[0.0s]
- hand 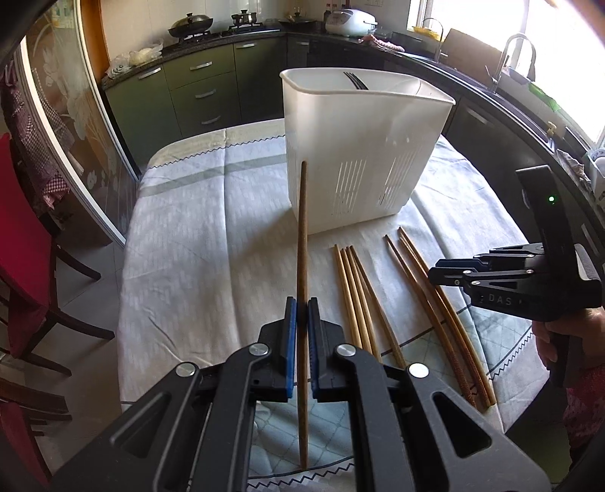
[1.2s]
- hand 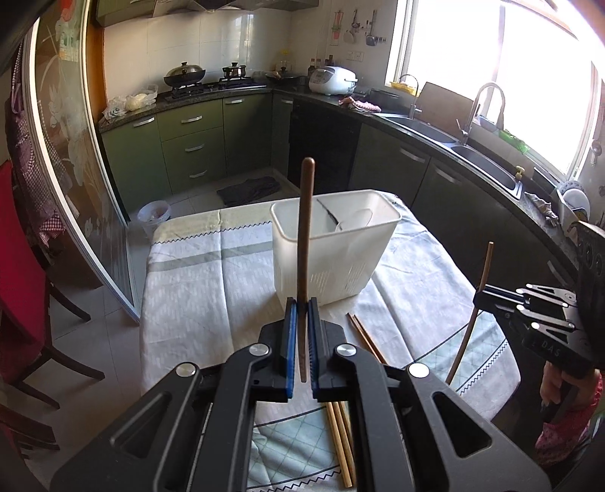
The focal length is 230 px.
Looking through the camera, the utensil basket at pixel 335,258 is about 0.253 m away.
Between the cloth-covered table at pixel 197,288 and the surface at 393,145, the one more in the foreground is the cloth-covered table at pixel 197,288.
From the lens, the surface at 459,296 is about 0.367 m away.
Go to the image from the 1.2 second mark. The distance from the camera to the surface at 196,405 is 0.060 m.
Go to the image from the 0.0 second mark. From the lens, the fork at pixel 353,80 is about 0.160 m away.
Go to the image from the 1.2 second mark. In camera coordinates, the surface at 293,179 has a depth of 1.722 m.
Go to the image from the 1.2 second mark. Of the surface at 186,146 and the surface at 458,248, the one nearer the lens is the surface at 458,248.
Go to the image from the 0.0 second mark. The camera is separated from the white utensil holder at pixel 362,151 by 0.165 m.
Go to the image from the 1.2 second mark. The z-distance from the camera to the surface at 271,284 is 0.362 m.
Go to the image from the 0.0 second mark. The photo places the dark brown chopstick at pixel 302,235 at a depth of 0.136 m.
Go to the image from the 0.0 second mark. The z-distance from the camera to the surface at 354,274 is 0.225 m.
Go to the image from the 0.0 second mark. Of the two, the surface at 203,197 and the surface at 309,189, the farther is the surface at 203,197.
